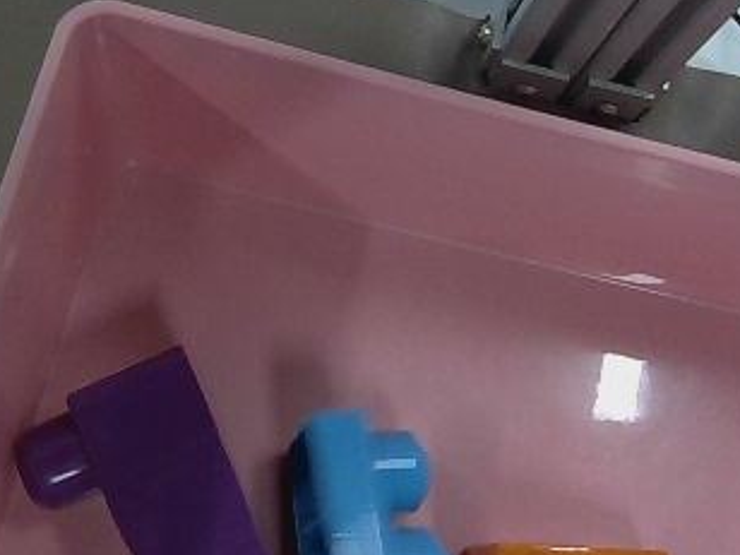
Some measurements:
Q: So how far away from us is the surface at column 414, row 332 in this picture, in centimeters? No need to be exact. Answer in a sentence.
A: The depth of the surface at column 414, row 332 is 39 cm.
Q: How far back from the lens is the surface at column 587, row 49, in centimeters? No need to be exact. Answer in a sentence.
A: The camera sees the surface at column 587, row 49 at a depth of 38 cm.
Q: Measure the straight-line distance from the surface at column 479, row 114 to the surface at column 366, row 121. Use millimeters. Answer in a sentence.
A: The actual distance between the surface at column 479, row 114 and the surface at column 366, row 121 is close to 36 mm.
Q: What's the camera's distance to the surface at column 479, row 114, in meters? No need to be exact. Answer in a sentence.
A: From the lens, the surface at column 479, row 114 is about 0.32 m away.
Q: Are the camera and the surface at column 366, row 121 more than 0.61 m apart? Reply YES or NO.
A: NO
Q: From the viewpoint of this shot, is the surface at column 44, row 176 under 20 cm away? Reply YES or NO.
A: NO
